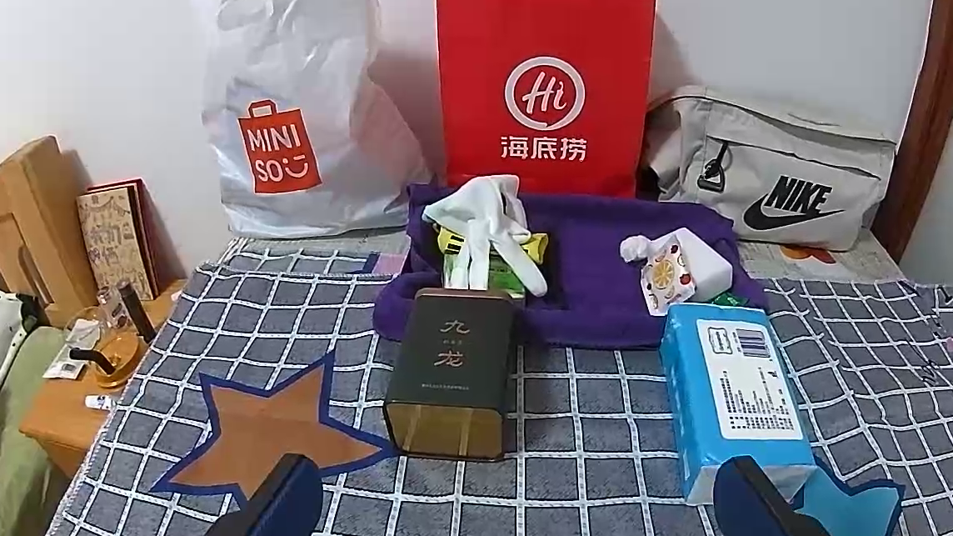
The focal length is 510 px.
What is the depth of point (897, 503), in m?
0.30
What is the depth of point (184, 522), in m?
0.29
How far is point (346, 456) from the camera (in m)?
0.35
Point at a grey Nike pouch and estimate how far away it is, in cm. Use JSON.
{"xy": [773, 178], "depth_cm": 54.1}
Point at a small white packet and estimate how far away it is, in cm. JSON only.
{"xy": [681, 270], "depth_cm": 45.7}
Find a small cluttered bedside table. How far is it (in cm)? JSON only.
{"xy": [86, 399], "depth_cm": 54.4}
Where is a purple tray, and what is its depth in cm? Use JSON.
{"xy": [602, 274], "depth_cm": 52.3}
